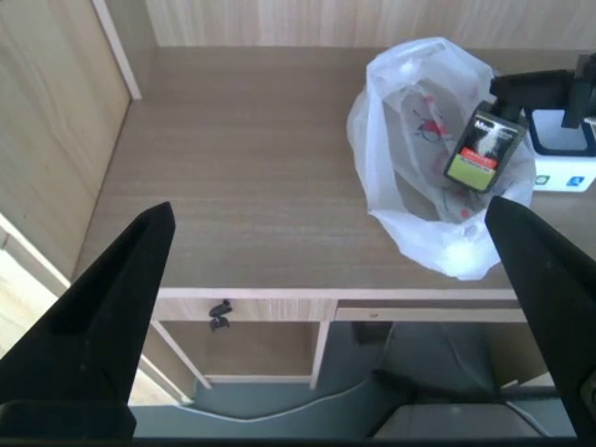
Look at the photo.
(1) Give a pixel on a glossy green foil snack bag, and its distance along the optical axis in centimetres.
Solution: I don't see any glossy green foil snack bag in this image.
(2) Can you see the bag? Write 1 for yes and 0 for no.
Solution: 1
